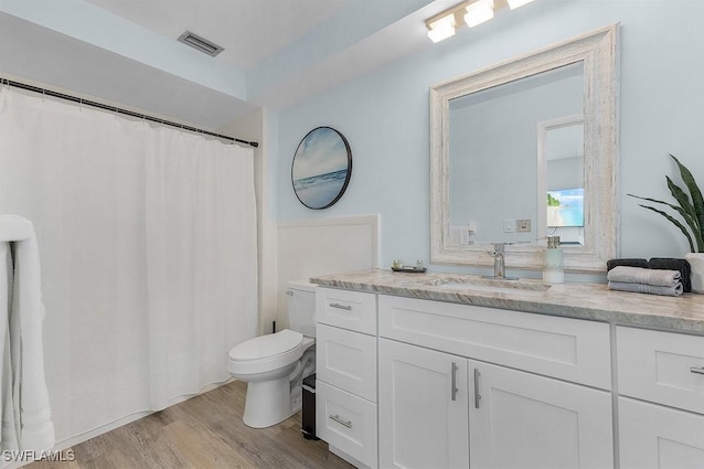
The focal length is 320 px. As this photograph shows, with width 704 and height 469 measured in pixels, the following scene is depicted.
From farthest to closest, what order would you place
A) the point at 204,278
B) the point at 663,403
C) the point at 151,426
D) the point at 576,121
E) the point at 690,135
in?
the point at 204,278, the point at 151,426, the point at 576,121, the point at 690,135, the point at 663,403

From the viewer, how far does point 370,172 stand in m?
2.10

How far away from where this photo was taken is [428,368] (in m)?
1.24

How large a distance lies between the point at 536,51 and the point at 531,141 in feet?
1.31

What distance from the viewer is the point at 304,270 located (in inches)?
99.1

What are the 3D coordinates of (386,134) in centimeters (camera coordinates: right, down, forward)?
(22, -63, 201)

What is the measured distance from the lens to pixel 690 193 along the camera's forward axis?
1145 millimetres

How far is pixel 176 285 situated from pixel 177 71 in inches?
55.7

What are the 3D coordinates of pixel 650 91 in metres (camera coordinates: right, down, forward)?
(1.15, -0.55, 1.24)

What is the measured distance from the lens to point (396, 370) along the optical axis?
4.36 ft

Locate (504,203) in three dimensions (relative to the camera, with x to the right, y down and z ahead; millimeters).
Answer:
(762, -154, 1607)

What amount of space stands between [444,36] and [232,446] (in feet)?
7.75

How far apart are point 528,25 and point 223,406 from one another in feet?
8.98

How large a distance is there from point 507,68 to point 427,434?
1.67m

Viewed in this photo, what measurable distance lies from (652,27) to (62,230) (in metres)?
2.84

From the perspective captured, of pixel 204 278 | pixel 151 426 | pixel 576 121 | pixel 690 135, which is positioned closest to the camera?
pixel 690 135

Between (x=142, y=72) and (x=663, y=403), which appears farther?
(x=142, y=72)

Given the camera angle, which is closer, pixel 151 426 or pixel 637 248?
pixel 637 248

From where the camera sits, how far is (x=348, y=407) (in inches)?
58.5

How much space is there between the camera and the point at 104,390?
72.9 inches

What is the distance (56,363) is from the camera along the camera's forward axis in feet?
5.50

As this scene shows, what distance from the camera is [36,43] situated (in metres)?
1.73

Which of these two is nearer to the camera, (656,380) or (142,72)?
(656,380)
